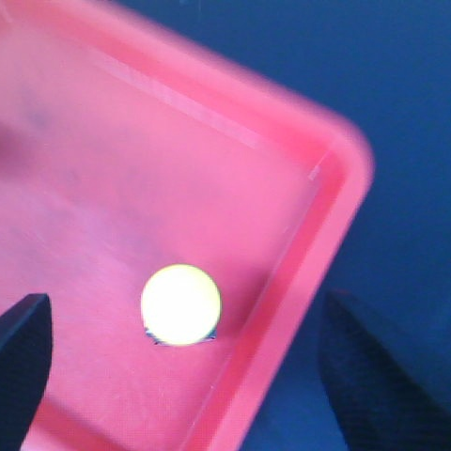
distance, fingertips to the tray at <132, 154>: 24 cm.
